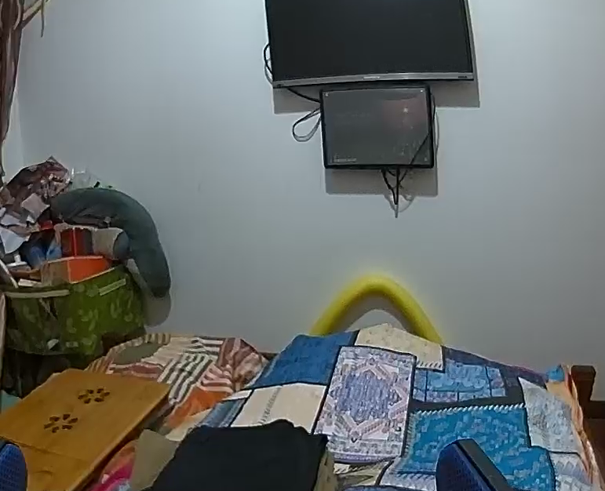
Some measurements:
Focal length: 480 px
As seen in the photo, which lies farther from the camera: point (92, 85) or point (568, 472)? point (92, 85)
How much is the distance from point (42, 30) to point (499, 81)? About 2.08 m.
What's the camera's distance to point (373, 282)? About 1.82 m.
What depth does the camera see point (42, 30) at? About 2.02 m from the camera.
Need the farther of point (429, 464) and point (3, 331) from the camera. Point (3, 331) is more distant.
Tell me the distance from the viewpoint to point (499, 81). That's 1.59 m.
Let me check the distance from point (568, 472) to point (429, 464). About 0.23 m.
